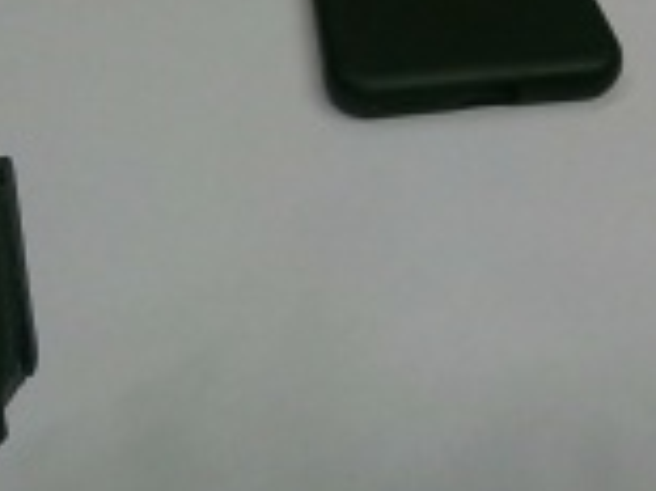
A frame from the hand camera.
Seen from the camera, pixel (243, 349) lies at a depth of 189 mm.
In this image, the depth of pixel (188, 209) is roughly 214 mm.
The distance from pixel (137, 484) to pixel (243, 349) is 33 mm.
